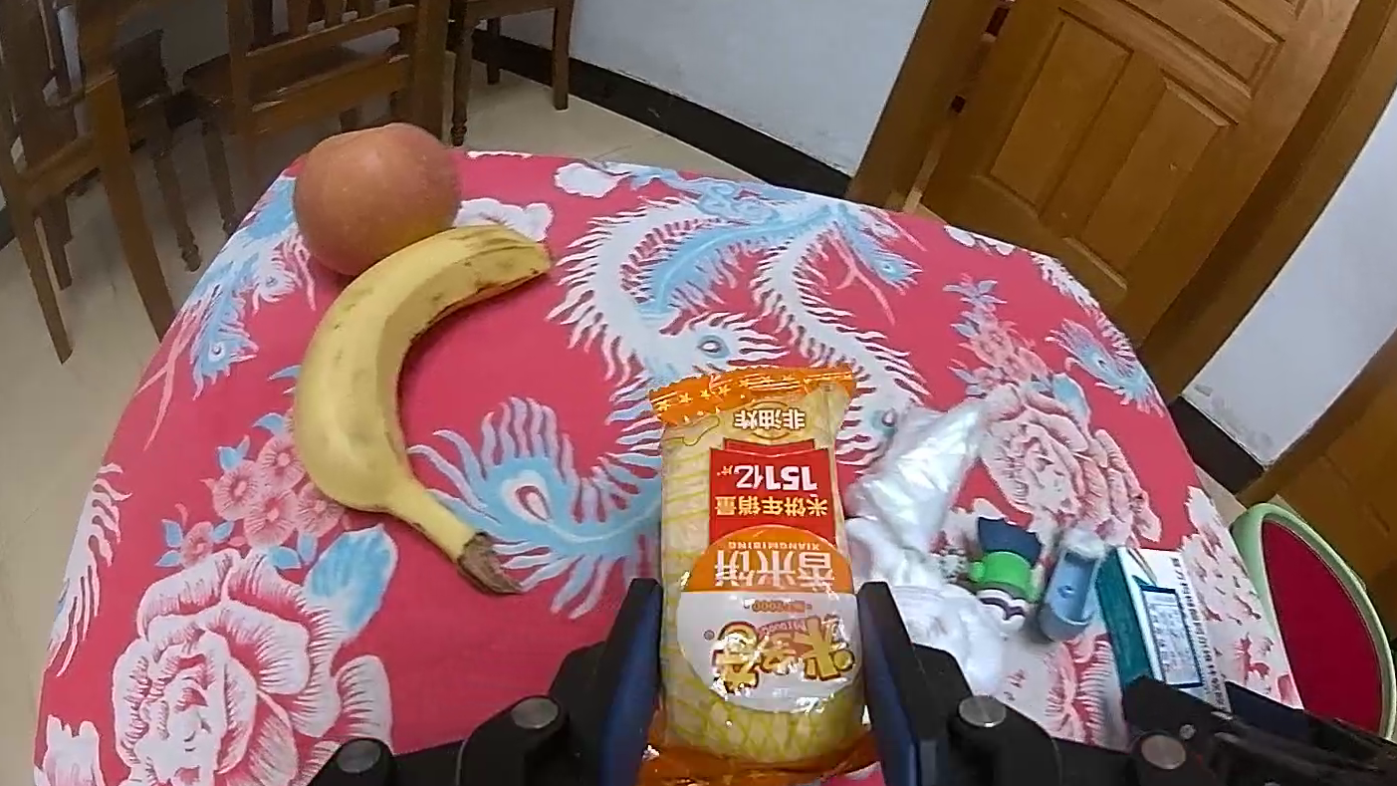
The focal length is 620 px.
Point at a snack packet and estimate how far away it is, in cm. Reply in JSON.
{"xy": [758, 567], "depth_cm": 11.2}
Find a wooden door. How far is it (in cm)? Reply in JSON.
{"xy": [1201, 11], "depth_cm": 91.9}
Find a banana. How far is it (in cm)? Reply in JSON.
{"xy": [380, 378], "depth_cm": 17.0}
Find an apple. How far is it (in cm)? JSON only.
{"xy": [373, 192], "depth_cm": 19.0}
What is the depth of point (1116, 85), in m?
1.185
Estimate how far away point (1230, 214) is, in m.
1.131
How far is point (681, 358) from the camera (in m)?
0.251
